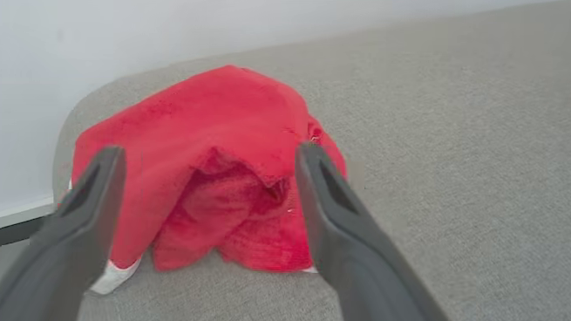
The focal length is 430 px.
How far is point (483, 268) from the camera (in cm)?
27.6
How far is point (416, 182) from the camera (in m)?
0.336
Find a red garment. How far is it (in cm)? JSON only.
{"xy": [211, 135], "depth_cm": 24.4}
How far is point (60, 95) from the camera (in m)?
0.615
